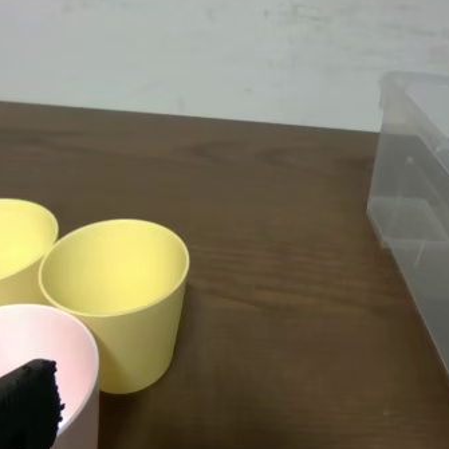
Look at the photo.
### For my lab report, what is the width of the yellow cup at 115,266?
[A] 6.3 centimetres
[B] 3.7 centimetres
[A]

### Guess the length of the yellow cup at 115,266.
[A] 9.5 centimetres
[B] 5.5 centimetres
[A]

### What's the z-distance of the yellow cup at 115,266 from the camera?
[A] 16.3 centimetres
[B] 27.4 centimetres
[B]

